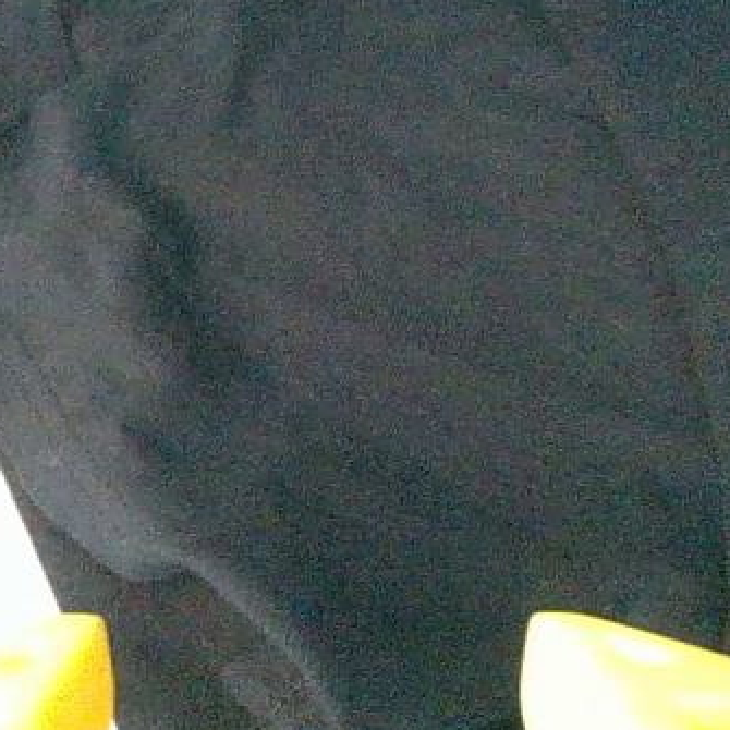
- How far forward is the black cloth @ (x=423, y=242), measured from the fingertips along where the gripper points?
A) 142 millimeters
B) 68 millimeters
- A)
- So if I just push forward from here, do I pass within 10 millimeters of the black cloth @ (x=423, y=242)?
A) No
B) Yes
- A)
